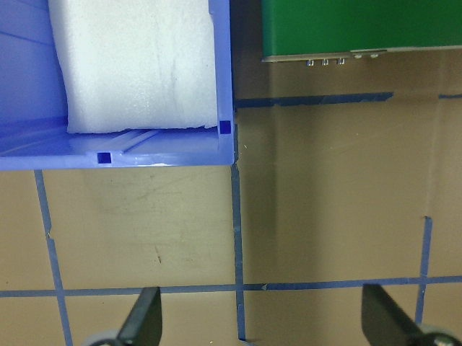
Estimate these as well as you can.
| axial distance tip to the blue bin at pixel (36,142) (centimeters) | 16 |
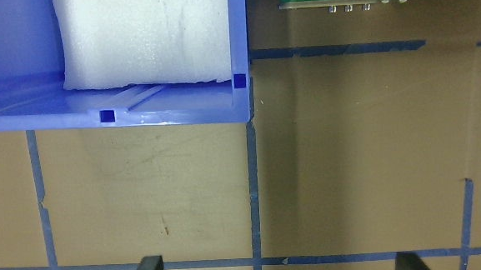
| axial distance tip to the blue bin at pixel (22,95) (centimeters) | 17 |
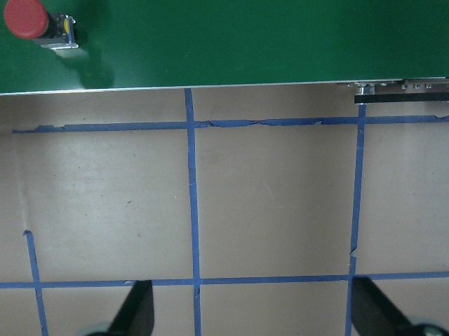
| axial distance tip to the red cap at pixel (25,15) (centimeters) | 16 |
